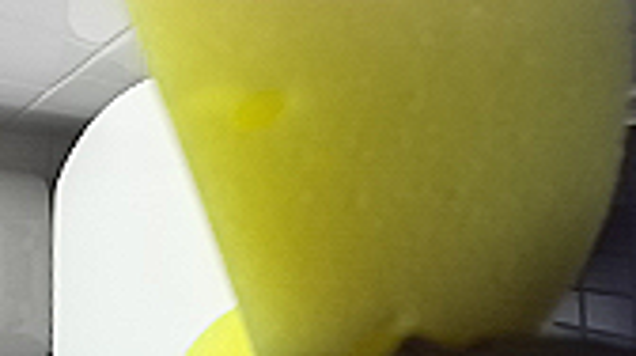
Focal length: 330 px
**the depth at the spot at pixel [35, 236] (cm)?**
Approximately 49.2 centimeters.

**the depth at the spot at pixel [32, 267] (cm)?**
Approximately 48.0 centimeters.

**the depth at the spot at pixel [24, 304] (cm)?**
Approximately 46.8 centimeters.

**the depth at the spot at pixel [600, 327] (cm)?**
Approximately 41.4 centimeters.

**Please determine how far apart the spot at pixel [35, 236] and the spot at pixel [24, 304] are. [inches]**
About 3.8 inches, straight-line.

